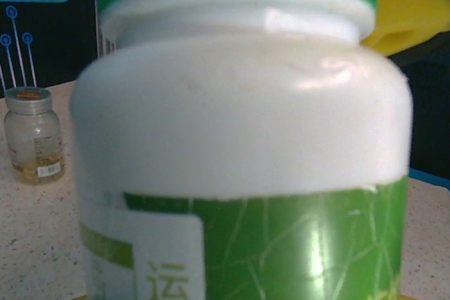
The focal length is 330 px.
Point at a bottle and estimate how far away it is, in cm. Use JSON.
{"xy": [242, 134], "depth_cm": 4.2}
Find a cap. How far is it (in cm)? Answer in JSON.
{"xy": [29, 100], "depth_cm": 31.4}
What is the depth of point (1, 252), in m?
0.27
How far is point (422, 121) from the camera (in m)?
0.54
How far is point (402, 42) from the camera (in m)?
0.08
